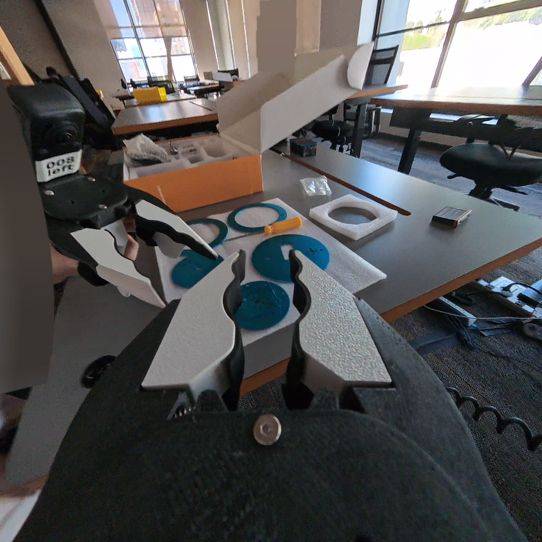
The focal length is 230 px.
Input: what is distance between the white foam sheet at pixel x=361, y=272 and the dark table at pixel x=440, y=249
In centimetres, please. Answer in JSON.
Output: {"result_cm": 14.4}
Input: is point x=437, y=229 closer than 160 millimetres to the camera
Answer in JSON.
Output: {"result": false}
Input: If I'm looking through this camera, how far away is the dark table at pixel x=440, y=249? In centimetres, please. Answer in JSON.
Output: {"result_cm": 35.2}
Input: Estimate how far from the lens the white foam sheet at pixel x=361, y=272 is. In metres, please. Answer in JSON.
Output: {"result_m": 0.319}
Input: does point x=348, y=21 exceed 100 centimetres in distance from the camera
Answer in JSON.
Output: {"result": true}
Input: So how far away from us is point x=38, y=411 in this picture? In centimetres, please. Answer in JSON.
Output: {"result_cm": 21.2}
